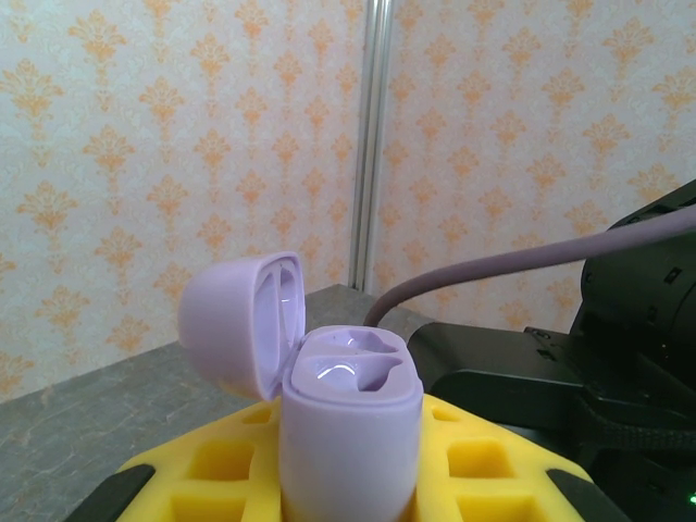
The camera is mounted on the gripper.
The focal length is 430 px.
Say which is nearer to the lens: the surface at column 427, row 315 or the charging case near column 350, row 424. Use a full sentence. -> Of the surface at column 427, row 315 and the charging case near column 350, row 424, the lower depth value goes to the charging case near column 350, row 424.
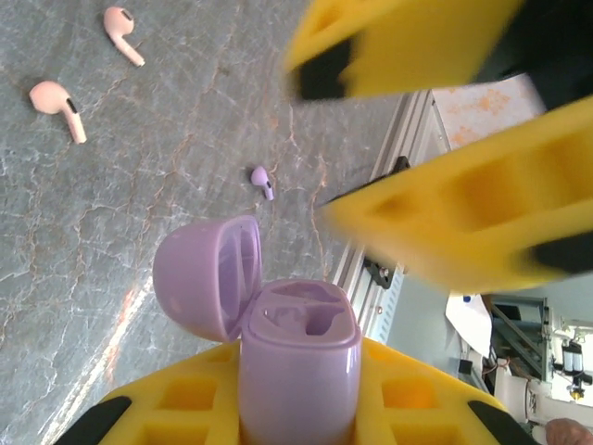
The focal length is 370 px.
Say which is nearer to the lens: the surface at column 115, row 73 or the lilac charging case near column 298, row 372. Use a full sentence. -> Of the surface at column 115, row 73 and the lilac charging case near column 298, row 372, the lower depth value goes to the lilac charging case near column 298, row 372.
